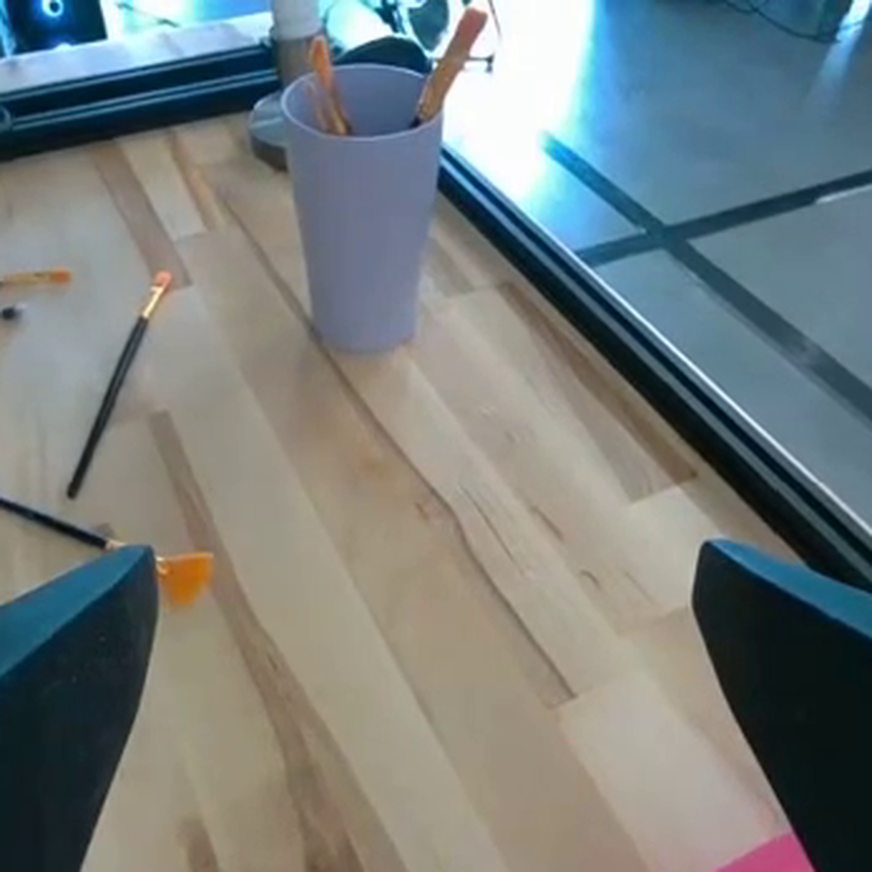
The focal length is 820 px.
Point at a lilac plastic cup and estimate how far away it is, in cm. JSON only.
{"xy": [360, 174], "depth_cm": 36.5}
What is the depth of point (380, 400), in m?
0.427
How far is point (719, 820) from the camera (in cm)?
28.5
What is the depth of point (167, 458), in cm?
39.9
